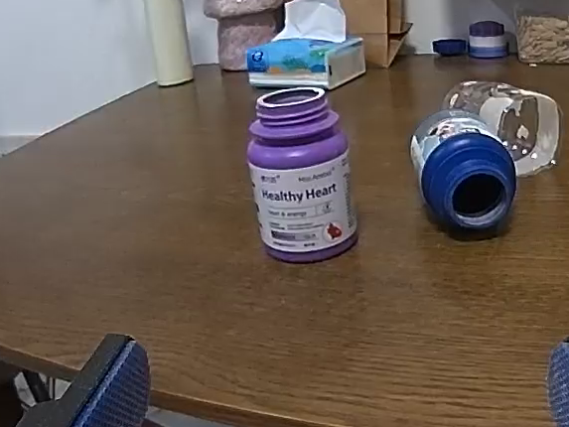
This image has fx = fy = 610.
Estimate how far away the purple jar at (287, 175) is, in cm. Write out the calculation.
True size ≈ 6.2 cm
Edges: (250, 180), (349, 169)
Size in pixels = √((349 − 250)² + (180 − 169)²) = 100 px
Distance = focal length × true size / size in pixels = 610 × 6.2 / 100 = 37.8 cm
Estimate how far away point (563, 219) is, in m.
0.399
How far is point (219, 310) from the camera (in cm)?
34.1
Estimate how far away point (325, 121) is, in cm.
36.8
